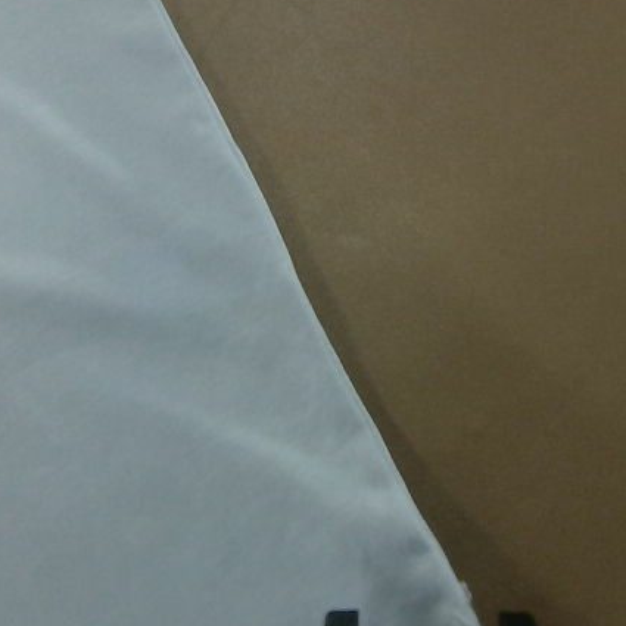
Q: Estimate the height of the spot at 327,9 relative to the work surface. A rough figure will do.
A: 0 centimetres.
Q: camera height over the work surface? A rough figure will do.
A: 18 centimetres.
